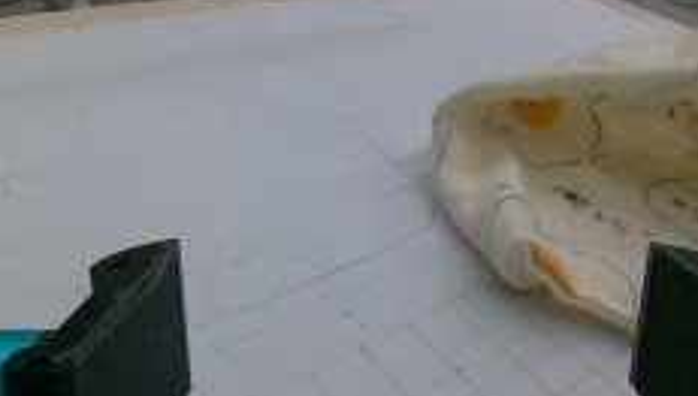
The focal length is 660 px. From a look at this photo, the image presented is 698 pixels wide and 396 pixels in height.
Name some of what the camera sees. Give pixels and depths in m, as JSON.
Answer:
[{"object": "cloth", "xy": [678, 191], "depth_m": 0.295}]

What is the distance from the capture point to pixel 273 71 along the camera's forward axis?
0.35 m

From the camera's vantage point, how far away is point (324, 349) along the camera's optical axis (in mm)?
197

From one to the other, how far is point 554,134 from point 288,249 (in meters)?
0.13

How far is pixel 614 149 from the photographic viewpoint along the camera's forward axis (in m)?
0.29

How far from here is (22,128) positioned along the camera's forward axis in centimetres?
27.4

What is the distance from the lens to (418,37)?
0.42 meters

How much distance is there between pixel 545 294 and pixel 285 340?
3.80 inches

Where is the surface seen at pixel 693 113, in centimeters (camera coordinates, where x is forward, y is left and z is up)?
(28.7, -14.9, 3.6)

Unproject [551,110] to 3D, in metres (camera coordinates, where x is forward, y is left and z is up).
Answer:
(0.284, -0.086, 0.037)

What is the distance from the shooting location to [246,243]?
0.765 feet

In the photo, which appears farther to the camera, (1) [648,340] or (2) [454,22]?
(2) [454,22]

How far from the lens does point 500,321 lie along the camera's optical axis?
218 mm

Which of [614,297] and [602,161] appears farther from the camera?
[602,161]

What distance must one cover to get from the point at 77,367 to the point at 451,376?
0.15m

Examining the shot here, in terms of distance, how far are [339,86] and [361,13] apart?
0.11 m

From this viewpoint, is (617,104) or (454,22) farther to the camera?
(454,22)

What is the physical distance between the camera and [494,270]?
240mm
